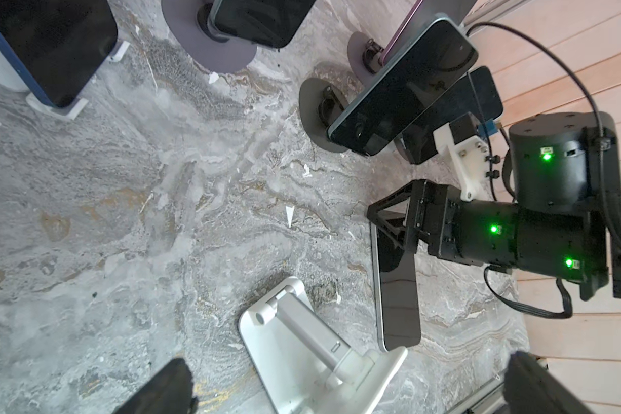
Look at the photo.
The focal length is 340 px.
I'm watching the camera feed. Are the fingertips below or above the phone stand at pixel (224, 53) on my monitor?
below
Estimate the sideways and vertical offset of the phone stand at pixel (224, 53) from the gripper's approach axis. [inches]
4.3in left, 1.7in up
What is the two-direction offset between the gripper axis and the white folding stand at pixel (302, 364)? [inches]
1.4in left, 6.7in down
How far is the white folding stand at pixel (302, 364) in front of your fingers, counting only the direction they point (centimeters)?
roughly 13.0cm
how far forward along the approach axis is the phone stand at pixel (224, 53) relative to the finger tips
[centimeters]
roughly 26.6cm
